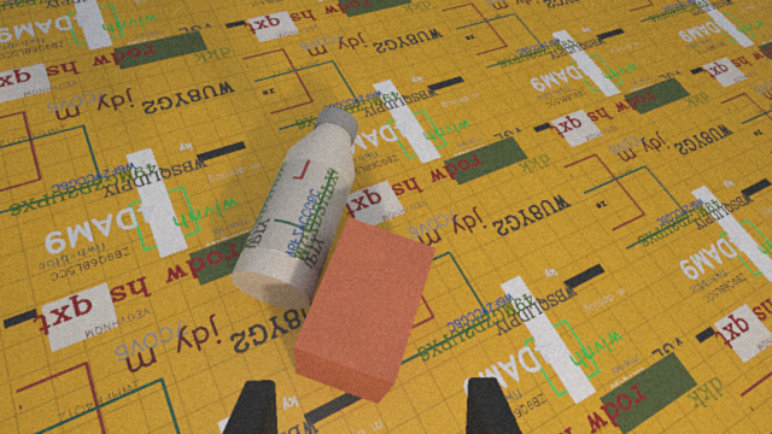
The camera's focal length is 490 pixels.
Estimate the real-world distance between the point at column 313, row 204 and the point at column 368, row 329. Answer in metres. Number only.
0.087
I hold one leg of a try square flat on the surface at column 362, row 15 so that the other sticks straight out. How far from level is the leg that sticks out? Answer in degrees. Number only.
90
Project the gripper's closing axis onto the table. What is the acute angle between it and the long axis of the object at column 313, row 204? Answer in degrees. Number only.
75
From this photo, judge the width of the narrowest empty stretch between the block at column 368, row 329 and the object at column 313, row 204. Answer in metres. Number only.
0.006
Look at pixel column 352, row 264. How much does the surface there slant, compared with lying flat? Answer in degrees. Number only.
0
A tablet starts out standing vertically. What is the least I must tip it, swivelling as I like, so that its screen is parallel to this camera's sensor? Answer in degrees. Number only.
60
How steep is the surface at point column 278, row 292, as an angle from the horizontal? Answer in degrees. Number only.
90
